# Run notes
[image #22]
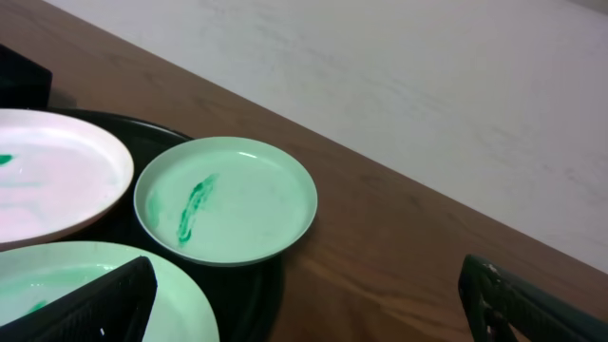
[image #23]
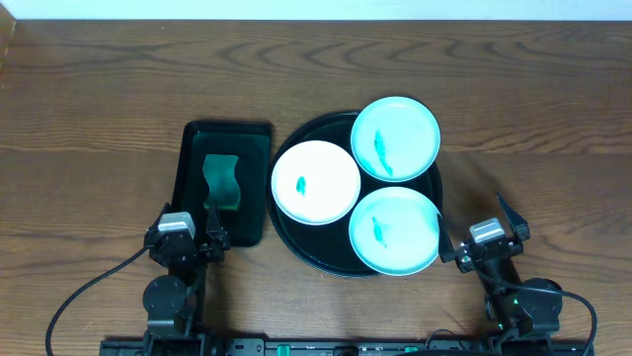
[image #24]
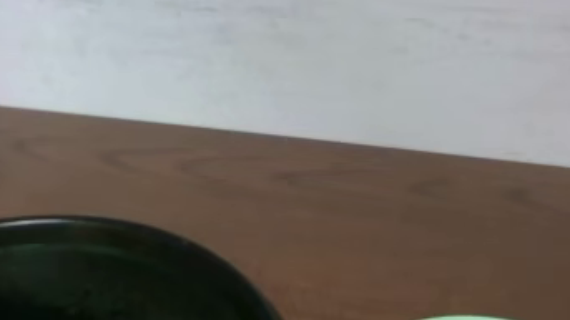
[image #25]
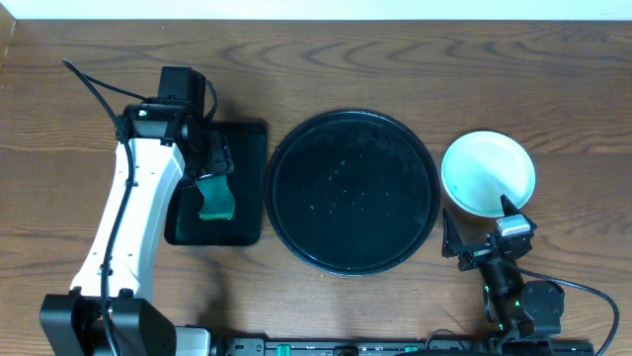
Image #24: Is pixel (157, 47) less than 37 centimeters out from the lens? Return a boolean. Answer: false
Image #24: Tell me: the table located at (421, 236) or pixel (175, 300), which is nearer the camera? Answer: pixel (175, 300)
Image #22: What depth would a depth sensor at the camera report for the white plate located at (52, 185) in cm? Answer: ~28.3 centimeters
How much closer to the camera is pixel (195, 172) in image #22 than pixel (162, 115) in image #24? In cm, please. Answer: 30.2 centimeters
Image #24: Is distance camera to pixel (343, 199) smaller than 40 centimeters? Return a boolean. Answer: false
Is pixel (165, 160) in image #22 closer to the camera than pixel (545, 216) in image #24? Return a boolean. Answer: true
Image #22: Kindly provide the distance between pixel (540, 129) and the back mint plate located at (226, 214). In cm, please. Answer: ~51.7 centimeters
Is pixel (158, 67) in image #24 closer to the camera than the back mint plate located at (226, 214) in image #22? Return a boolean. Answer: false
